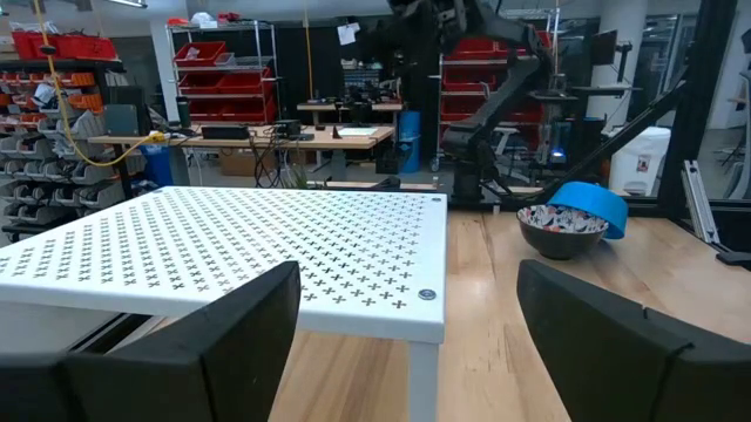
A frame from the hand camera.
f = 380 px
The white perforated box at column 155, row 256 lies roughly 9in from the fingertips.
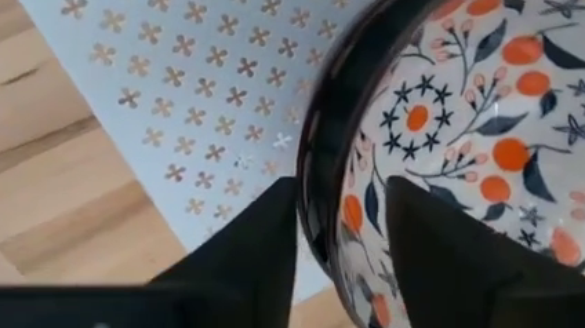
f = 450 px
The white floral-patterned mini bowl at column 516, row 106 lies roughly 4in from the fingertips.
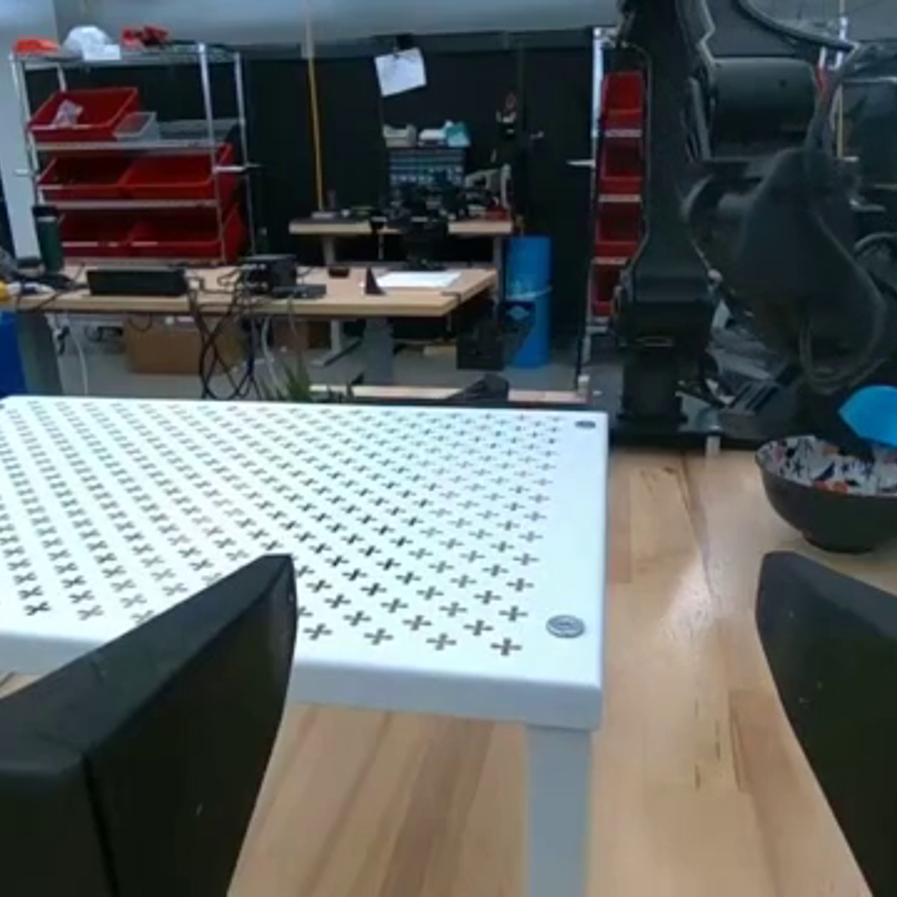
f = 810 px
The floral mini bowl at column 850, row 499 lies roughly 18in from the fingertips.
